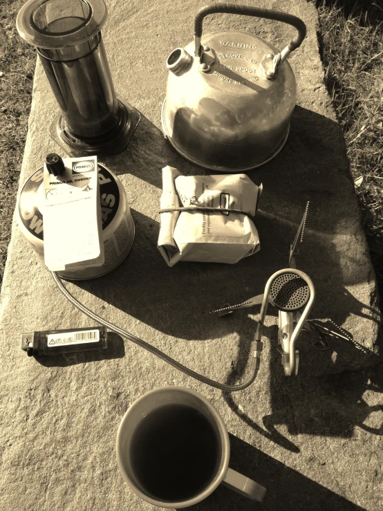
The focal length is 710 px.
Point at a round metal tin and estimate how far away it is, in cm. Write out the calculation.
Location: (108, 216)
Edge pixels: (16, 206), (133, 234)
Span in the image = √((133 - 16)² + (234 - 206)²) = 120 px
True span ≈ 11.7 cm
Distance = focal length × true span / span in the image = 710 × 11.7 / 120 = 69.2 cm
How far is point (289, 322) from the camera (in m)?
0.670
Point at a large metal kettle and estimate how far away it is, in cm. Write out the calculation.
Location: (231, 95)
Edge pixels: (207, 168), (257, 7)
Span in the image = √((257 - 207)² + (168 - 7)²) = 169 px
True span ≈ 17.6 cm
Distance = focal length × true span / span in the image = 710 × 17.6 / 169 = 73.9 cm
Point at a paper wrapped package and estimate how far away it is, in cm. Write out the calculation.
Location: (208, 218)
Edge pixels: (161, 216), (252, 219)
Span in the image = √((252 - 161)² + (219 - 216)²) = 91 px
True span ≈ 9.2 cm
Distance = focal length × true span / span in the image = 710 × 9.2 / 91 = 71.8 cm
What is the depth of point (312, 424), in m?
0.699
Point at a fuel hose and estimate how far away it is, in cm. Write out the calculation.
Location: (157, 350)
Edge pixels: (53, 278), (250, 384)
Span in the image = √((250 - 53)² + (384 - 278)²) = 224 px
True span ≈ 22.1 cm
Distance = focal length × true span / span in the image = 710 × 22.1 / 224 = 70.0 cm
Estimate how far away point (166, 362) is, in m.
0.720
